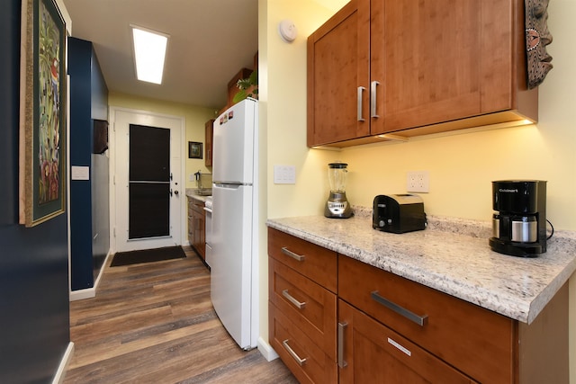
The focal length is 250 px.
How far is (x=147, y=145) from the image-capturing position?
3928mm

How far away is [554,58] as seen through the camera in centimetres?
94

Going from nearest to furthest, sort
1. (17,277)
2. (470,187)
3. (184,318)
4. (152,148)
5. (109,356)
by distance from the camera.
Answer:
(17,277) < (470,187) < (109,356) < (184,318) < (152,148)

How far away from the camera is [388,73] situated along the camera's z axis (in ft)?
3.84

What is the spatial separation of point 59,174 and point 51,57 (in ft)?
1.84

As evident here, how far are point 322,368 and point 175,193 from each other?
3.71m

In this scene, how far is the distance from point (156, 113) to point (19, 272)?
3.58 m

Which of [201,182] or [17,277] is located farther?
[201,182]

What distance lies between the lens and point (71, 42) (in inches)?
90.1

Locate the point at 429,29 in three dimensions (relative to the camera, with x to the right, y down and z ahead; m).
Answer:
(0.58, -0.66, 1.01)

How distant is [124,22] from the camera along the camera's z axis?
2.13 meters

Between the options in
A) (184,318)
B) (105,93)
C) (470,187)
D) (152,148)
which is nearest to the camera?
(470,187)

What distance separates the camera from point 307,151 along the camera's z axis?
1.72 metres

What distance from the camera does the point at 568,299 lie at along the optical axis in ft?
2.89

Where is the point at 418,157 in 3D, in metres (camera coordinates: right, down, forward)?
(0.72, -0.19, 1.36)

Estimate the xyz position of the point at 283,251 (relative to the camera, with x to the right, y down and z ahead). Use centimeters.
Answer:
(-3, 33, 138)

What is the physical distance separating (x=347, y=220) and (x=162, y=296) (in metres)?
1.98

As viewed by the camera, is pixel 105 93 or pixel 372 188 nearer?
pixel 372 188

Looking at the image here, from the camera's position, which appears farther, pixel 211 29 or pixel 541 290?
pixel 211 29

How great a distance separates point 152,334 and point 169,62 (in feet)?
8.74

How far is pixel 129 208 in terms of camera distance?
12.6ft

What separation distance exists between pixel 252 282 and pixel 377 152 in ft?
3.82

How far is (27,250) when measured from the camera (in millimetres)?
1007
